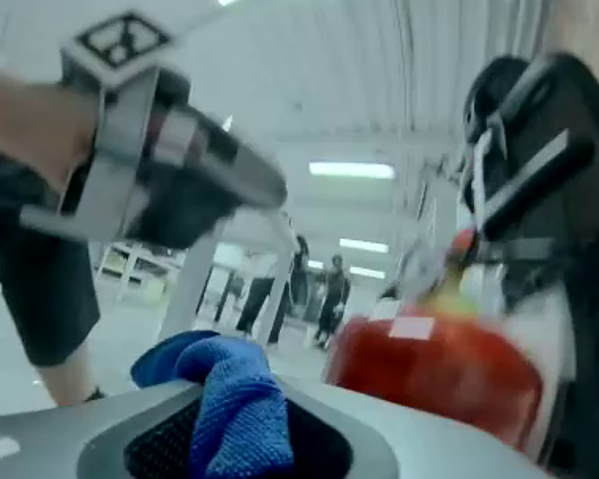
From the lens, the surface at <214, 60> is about 2.5 m away.
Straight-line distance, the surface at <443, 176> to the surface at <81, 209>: 4.2 m.
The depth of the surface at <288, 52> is 2.4 m.
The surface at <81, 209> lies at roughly 0.1 m from the camera.
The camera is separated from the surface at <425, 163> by 3.6 m.
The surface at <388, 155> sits 3.6 m from the camera.
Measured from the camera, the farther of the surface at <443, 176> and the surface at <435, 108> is the surface at <443, 176>.
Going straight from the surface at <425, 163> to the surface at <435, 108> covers 1.1 m.
